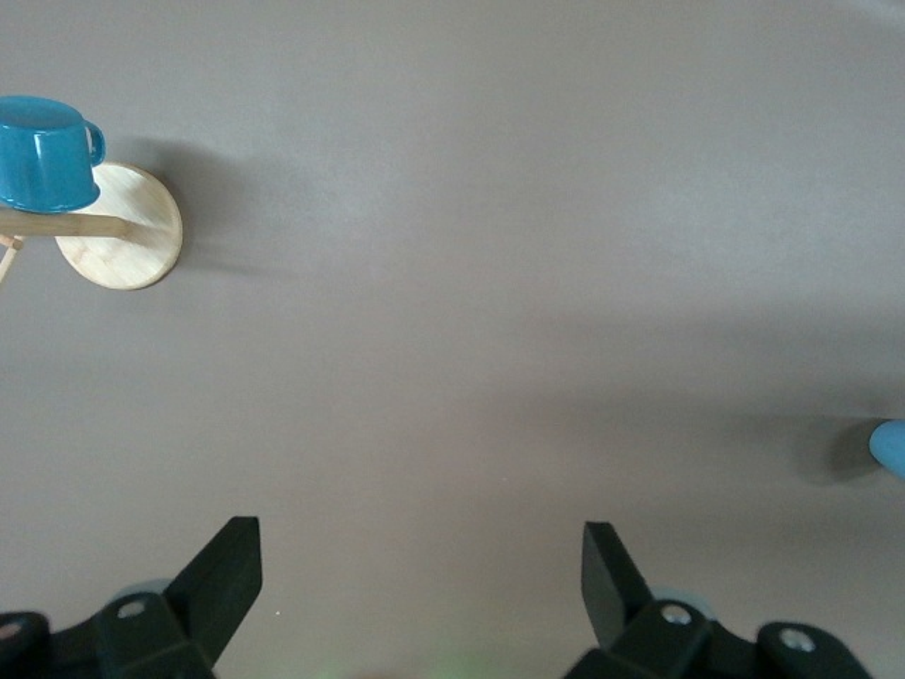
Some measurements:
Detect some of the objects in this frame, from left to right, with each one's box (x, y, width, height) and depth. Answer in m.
blue mug: [0, 96, 105, 118], 0.418 m
wooden mug holder: [0, 163, 182, 127], 0.563 m

